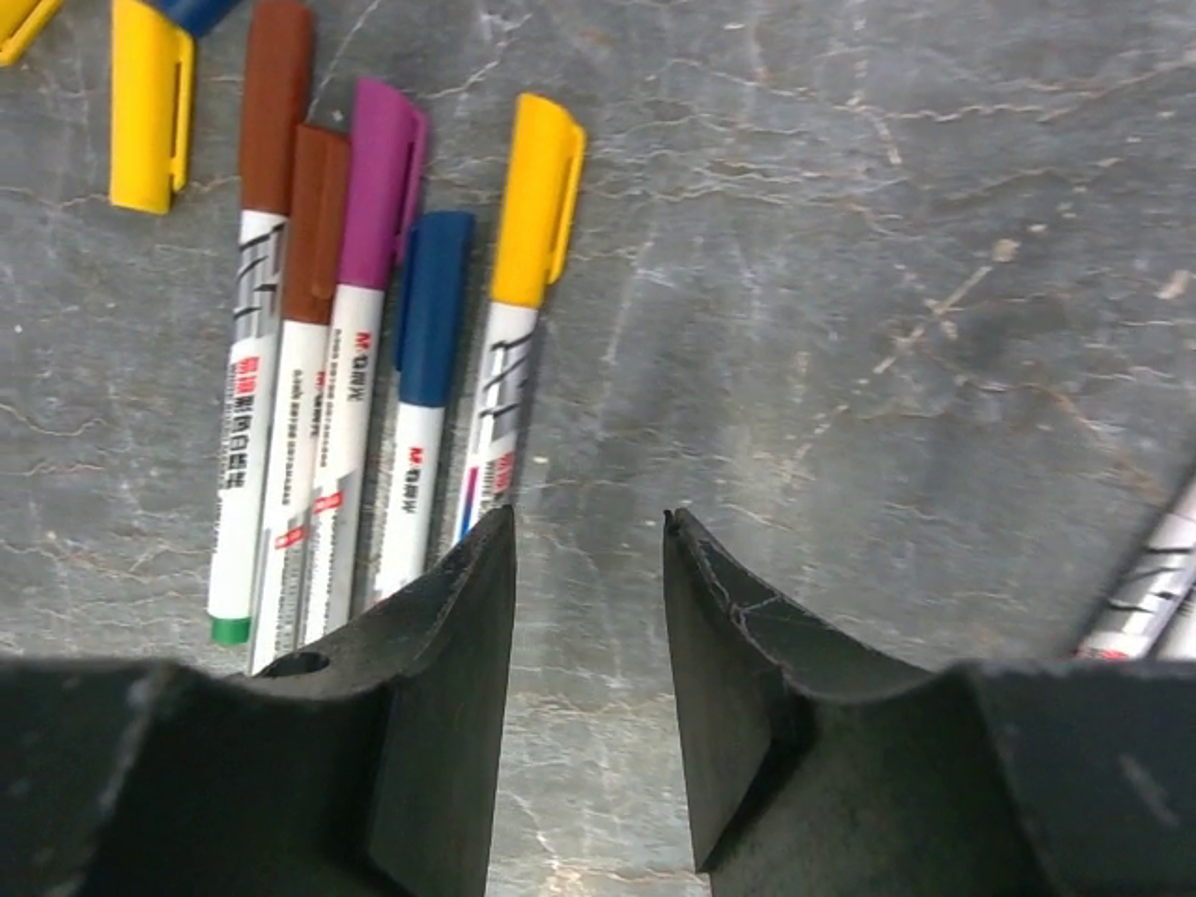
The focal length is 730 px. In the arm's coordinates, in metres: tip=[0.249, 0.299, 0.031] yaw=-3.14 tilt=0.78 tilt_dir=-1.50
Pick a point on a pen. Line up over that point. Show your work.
Pen: at (550, 141)
Spot straight below the gripper: (595, 514)
Gap right in the image ≈ -0.008 m
Gap up in the image ≈ 0.079 m
Image right, in the arm's axes = (cos(yaw), sin(yaw)) = (cos(-3.14), sin(-3.14)) = (-1.000, -0.002)
Image up, in the arm's axes = (-sin(yaw), cos(yaw)) = (0.002, -1.000)
Move = gap right × image right + gap up × image up = -0.008 × (-1.000, -0.002) + 0.079 × (0.002, -1.000) = (0.008, -0.079) m
Target = tip + move = (0.249, 0.299) + (0.008, -0.079) = (0.257, 0.220) m
Distance to move = √(0.008² + (-0.079)²) = 0.079 m
Lined up before moving (within 0.02 m)? 0.079 ≥ 0.02, so no
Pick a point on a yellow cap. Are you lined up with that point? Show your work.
Yellow cap: at (152, 51)
Spot straight below the gripper: (595, 514)
Gap right in the image ≈ -0.091 m
Gap up in the image ≈ 0.098 m
Image right, in the arm's axes = (cos(yaw), sin(yaw)) = (cos(-3.14), sin(-3.14)) = (-1.000, -0.002)
Image up, in the arm's axes = (-sin(yaw), cos(yaw)) = (0.002, -1.000)
Move = gap right × image right + gap up × image up = -0.091 × (-1.000, -0.002) + 0.098 × (0.002, -1.000) = (0.091, -0.098) m
Target = tip + move = (0.249, 0.299) + (0.091, -0.098) = (0.340, 0.201) m
Distance to move = √(0.091² + (-0.098)²) = 0.134 m
Lined up (within 0.02 m)? 0.134 ≥ 0.02, so no
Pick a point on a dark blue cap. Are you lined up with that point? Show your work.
Dark blue cap: at (441, 234)
Spot straight below the gripper: (595, 514)
Gap right in the image ≈ -0.031 m
Gap up in the image ≈ 0.061 m
Image right, in the arm's axes = (cos(yaw), sin(yaw)) = (cos(-3.14), sin(-3.14)) = (-1.000, -0.002)
Image up, in the arm's axes = (-sin(yaw), cos(yaw)) = (0.002, -1.000)
Move = gap right × image right + gap up × image up = -0.031 × (-1.000, -0.002) + 0.061 × (0.002, -1.000) = (0.031, -0.061) m
Target = tip + move = (0.249, 0.299) + (0.031, -0.061) = (0.280, 0.238) m
Distance to move = √(0.031² + (-0.061)²) = 0.068 m
Lined up (within 0.02 m)? 0.068 ≥ 0.02, so no
